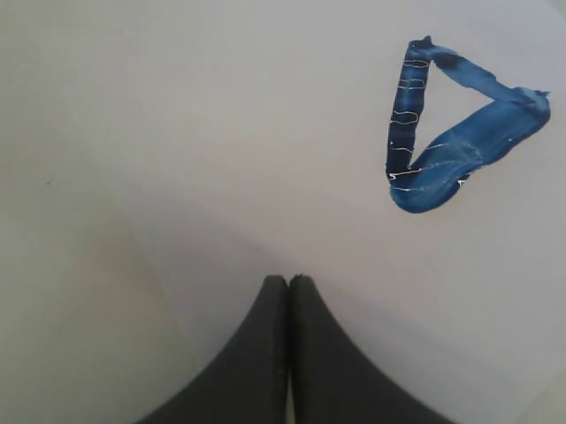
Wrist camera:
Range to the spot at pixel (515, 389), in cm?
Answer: 13.4 cm
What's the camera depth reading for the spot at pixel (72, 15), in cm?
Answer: 17.5 cm
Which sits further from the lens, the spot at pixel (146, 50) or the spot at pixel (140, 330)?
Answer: The spot at pixel (146, 50)
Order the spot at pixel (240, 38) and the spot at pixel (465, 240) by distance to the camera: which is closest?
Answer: The spot at pixel (465, 240)
